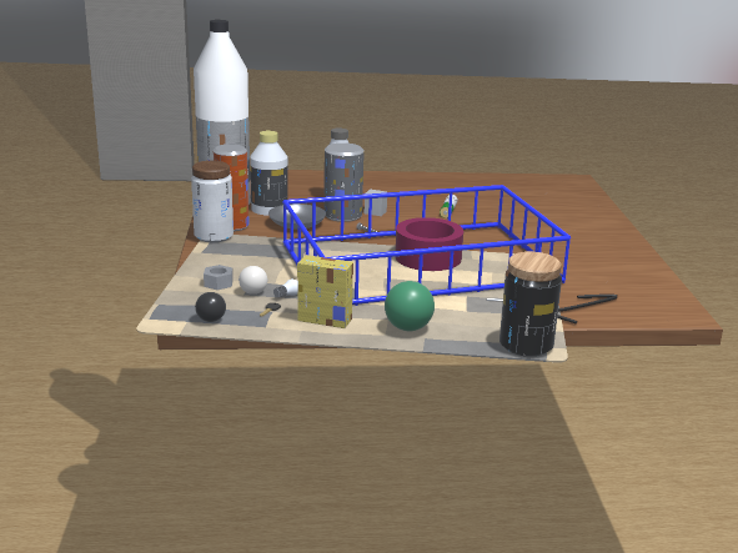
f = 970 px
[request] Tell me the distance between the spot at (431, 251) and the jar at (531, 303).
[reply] 0.21 meters
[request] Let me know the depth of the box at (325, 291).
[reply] 1.27 meters
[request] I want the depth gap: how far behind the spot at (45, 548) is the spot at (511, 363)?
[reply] 0.70 meters
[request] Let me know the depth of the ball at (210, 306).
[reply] 1.27 meters
